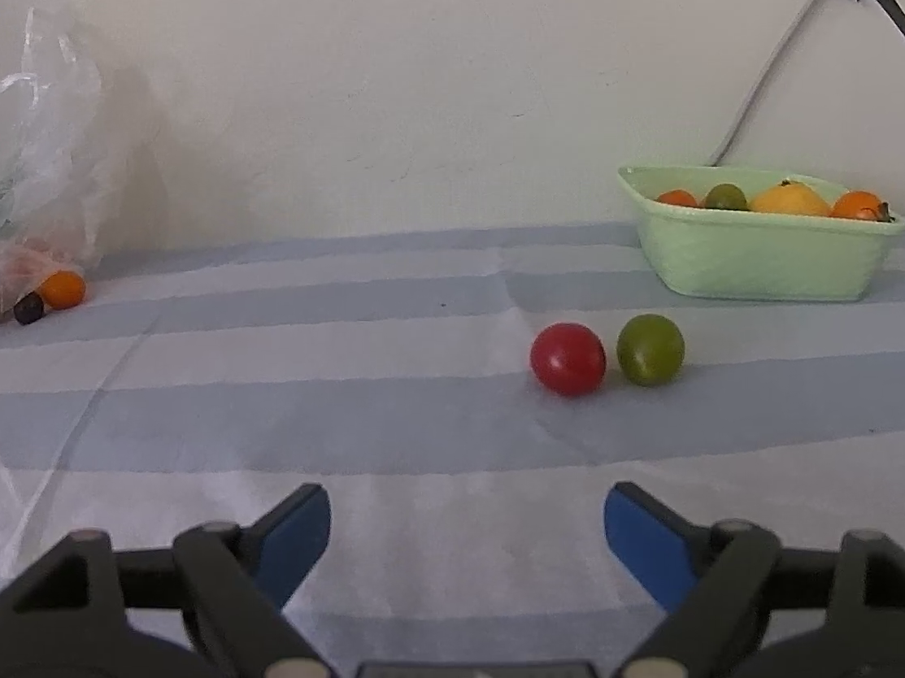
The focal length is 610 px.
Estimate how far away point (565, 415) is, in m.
0.232
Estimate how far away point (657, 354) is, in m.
0.236
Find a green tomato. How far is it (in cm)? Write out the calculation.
Location: (648, 347)
Edges: (650, 314), (650, 385)
Span in the image = 385 - 314 = 71 px
Physical span: about 2.9 cm
Depth = focal length * physical span / span in the image = 610 * 2.9 / 71 = 24.9 cm
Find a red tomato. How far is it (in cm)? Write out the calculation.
Location: (567, 358)
Edges: (529, 359), (606, 359)
Span in the image = 606 - 529 = 77 px
Physical span: about 3.0 cm
Depth = focal length * physical span / span in the image = 610 * 3.0 / 77 = 23.8 cm
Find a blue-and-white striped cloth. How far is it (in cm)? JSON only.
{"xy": [210, 380], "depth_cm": 26.4}
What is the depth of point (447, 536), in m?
0.178
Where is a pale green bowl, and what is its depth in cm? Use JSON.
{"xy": [702, 251], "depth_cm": 30.5}
